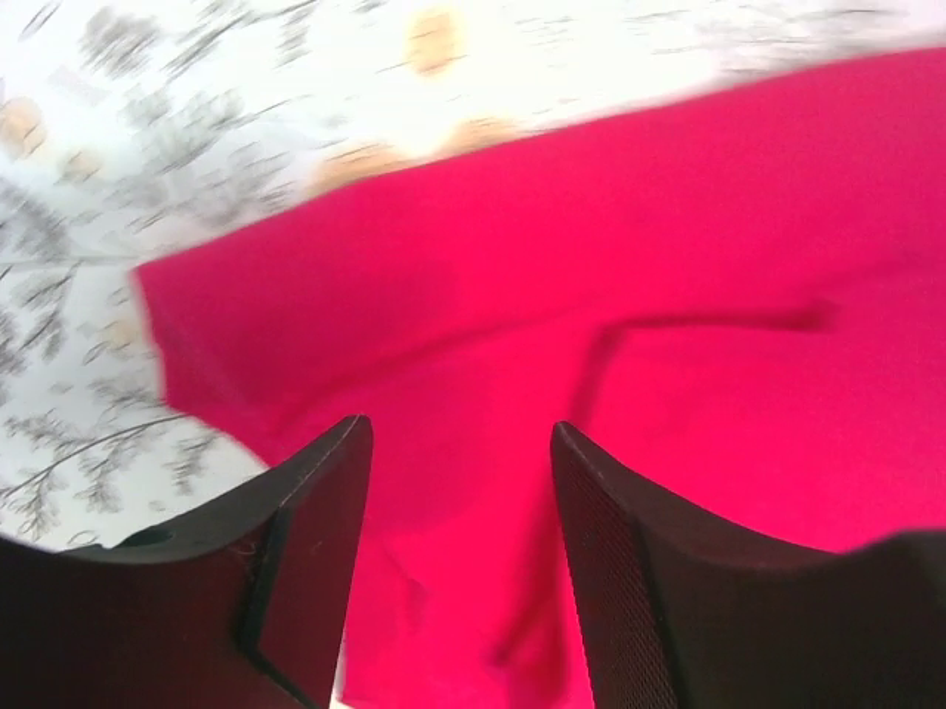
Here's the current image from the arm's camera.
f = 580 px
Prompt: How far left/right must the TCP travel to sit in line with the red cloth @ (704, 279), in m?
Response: 0.093 to the right

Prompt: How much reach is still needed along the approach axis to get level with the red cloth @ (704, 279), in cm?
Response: 8.3

